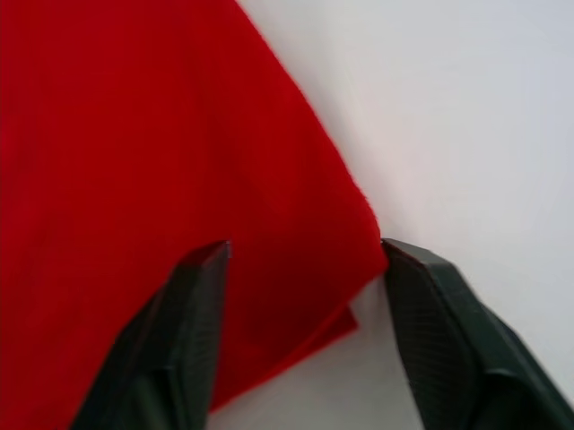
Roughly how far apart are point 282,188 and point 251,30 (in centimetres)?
5.8

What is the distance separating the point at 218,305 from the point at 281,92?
6.8 centimetres

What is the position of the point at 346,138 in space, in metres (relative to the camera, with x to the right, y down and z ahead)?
(0.017, -0.021, 0.102)

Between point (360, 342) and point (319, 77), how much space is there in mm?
78

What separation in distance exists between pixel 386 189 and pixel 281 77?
0.165 feet

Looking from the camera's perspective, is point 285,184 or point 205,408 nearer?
point 205,408

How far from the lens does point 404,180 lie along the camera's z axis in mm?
96

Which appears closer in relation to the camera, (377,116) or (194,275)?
(194,275)

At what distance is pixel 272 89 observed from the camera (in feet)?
0.368

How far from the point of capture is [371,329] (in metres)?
0.088

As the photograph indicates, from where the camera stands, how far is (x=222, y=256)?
0.279ft

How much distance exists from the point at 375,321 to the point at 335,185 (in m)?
0.038

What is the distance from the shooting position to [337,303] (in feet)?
0.304

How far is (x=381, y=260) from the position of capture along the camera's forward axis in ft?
0.302

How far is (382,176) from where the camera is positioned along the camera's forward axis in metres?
0.097

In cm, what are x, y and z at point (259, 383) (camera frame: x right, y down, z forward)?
(-0.7, 4.4, 9.0)

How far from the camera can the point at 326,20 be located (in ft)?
0.369

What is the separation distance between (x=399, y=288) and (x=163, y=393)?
0.181 feet

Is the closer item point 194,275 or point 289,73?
point 194,275

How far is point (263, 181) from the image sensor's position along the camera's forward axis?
4.13 inches

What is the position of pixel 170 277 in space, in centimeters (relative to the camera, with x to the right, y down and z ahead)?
(-2.4, 1.4, 7.3)
